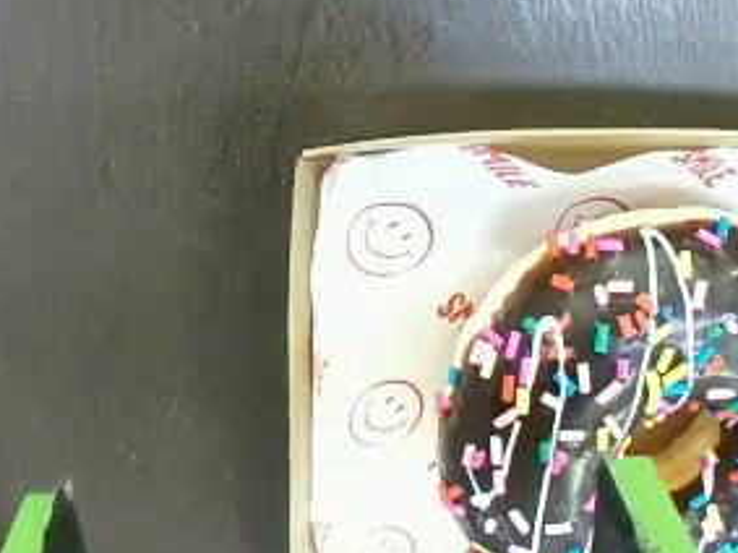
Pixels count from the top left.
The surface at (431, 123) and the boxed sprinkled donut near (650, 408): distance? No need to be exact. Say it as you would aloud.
seven centimetres

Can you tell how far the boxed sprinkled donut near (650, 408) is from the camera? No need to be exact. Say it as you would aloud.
eighteen centimetres

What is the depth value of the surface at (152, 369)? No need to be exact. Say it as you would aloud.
twenty-two centimetres

